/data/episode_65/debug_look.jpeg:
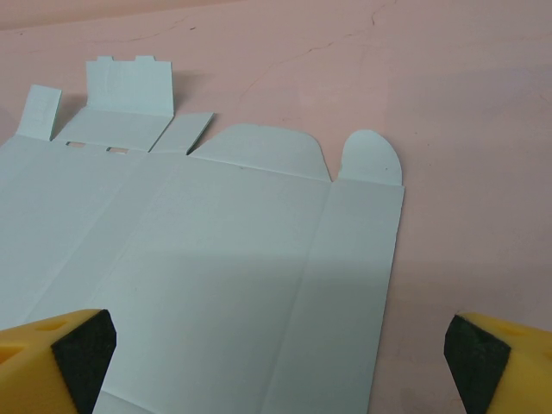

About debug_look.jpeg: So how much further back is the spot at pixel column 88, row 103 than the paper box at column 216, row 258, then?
12.2 cm
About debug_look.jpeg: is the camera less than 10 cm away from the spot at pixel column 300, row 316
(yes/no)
No
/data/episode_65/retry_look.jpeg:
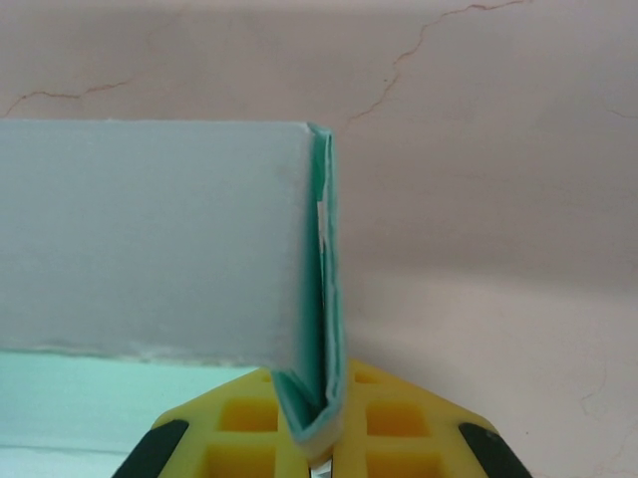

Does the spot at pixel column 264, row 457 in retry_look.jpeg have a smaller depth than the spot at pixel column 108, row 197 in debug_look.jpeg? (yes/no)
Yes
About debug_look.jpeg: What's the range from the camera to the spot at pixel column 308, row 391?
13.9 cm
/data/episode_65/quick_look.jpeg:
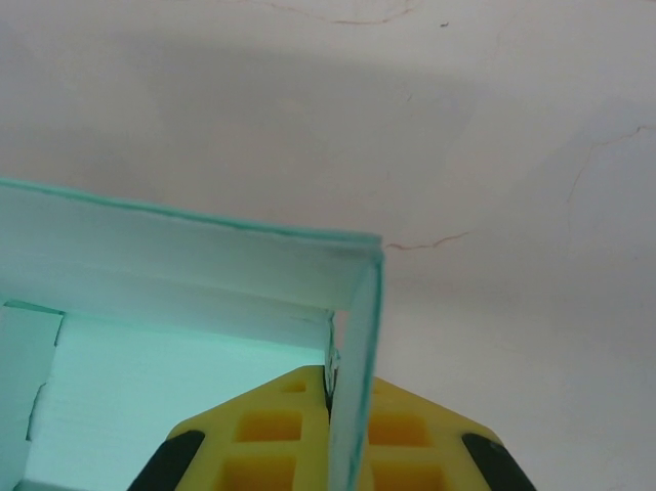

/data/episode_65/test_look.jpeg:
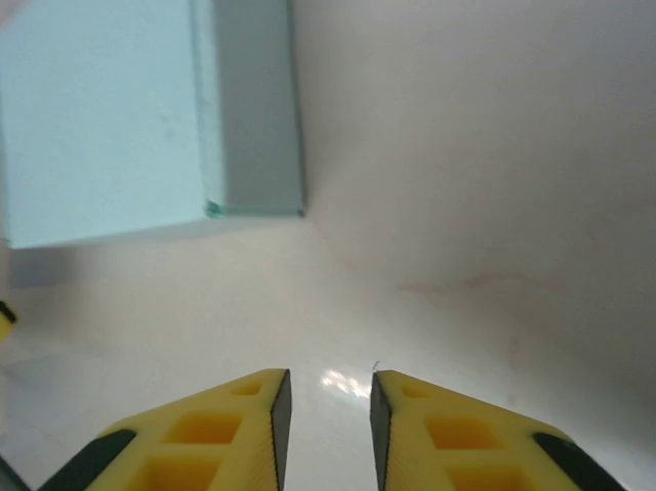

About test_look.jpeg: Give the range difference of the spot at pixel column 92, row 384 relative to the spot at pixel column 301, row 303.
9.0 cm
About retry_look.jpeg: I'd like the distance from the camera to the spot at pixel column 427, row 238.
17.9 cm
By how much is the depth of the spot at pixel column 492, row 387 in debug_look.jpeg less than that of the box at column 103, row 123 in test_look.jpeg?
6.5 cm
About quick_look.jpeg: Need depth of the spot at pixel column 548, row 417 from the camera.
21.0 cm
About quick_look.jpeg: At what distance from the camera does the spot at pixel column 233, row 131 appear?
25.6 cm
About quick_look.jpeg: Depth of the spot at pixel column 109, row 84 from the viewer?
26.4 cm
